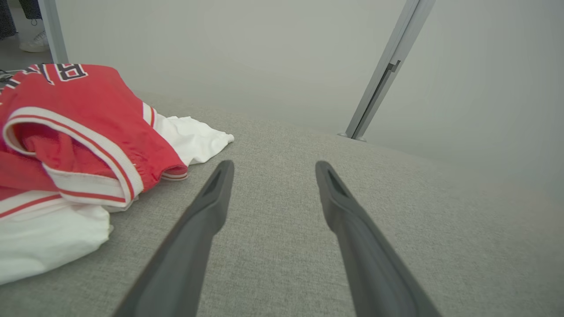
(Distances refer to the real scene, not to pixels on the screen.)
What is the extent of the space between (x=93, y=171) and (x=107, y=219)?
0.039 metres

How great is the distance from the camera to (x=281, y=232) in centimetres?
21.6

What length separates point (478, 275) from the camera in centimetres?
22.4

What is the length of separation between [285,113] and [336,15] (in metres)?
0.316

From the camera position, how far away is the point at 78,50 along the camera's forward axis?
26.70 inches

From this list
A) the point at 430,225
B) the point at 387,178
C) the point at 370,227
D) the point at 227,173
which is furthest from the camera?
the point at 387,178

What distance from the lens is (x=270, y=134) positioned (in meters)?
0.373

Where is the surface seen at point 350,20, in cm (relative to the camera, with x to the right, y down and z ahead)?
(18.5, -35.2, 56.9)

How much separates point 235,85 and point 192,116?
359mm

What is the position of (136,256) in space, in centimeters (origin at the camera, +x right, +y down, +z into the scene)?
(-11.6, 8.4, 17.1)

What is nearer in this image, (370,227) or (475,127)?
(370,227)

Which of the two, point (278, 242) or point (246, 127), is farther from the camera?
point (246, 127)

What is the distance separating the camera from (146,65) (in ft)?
2.257

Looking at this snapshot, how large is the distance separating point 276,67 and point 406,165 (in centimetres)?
45.3

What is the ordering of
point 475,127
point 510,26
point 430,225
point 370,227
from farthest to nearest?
1. point 475,127
2. point 510,26
3. point 430,225
4. point 370,227

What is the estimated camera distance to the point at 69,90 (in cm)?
19.9

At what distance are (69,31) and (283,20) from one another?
675mm

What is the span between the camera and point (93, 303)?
0.142 meters

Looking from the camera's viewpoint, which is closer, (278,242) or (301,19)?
(278,242)

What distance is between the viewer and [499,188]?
1.340ft

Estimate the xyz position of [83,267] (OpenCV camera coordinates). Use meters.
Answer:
(-0.149, 0.087, 0.156)

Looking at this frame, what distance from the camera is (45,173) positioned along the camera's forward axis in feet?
0.510

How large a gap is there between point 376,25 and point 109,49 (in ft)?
2.658
